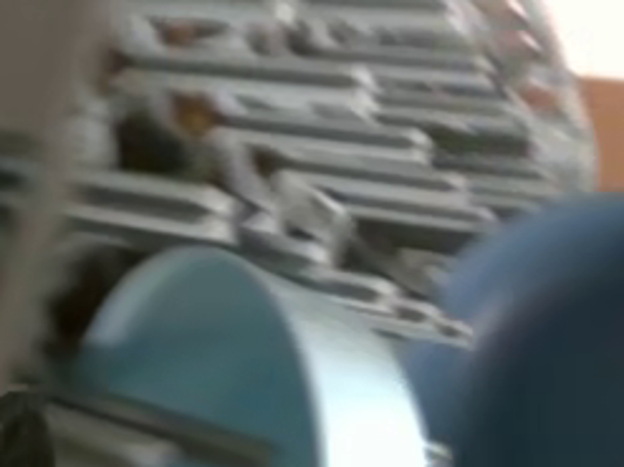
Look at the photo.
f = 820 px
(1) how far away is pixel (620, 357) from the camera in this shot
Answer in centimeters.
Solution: 36.2 centimetres
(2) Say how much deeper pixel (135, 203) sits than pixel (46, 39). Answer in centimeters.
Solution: 5.3 centimetres
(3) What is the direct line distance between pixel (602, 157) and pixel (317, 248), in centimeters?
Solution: 47.2 centimetres
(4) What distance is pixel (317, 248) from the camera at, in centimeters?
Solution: 37.8 centimetres
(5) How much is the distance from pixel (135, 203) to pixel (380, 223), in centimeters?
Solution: 23.8 centimetres
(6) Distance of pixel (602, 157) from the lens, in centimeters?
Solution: 75.4 centimetres
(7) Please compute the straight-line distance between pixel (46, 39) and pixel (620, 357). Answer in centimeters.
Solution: 30.4 centimetres
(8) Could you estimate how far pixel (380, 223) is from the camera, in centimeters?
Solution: 41.5 centimetres
